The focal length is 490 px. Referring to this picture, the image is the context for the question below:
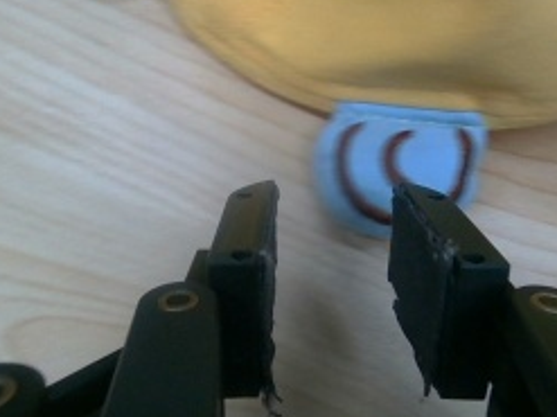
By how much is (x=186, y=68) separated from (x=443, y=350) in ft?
0.38

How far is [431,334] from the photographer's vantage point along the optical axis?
0.259ft

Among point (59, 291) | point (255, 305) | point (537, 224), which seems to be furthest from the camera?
point (537, 224)

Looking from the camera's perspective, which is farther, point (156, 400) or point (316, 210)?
point (316, 210)

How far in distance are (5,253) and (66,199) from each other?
2.0 centimetres

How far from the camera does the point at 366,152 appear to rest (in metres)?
0.14

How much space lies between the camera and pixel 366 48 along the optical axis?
13.4cm

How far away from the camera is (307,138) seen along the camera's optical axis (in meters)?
0.15

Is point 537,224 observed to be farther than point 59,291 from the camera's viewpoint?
Yes

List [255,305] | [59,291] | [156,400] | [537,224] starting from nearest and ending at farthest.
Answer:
[156,400] < [255,305] < [59,291] < [537,224]

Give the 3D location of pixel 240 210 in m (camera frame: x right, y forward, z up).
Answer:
(-0.007, 0.092, 0.000)

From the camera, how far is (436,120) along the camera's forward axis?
14.0cm

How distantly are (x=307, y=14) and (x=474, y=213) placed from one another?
7.5 centimetres

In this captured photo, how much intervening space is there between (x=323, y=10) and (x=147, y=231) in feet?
0.26

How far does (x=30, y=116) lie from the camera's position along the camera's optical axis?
14.4cm

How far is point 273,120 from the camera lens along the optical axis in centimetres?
15.1

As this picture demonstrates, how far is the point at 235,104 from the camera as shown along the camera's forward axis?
0.15 meters

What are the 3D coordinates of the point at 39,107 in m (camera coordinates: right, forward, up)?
(-0.071, 0.145, 0.030)

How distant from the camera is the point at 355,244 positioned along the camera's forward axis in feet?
0.45

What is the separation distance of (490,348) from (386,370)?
0.05 metres

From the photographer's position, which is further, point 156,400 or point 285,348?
point 285,348

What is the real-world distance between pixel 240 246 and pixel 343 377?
0.201 feet

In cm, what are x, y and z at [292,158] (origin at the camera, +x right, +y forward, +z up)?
(0.4, 14.6, 1.5)
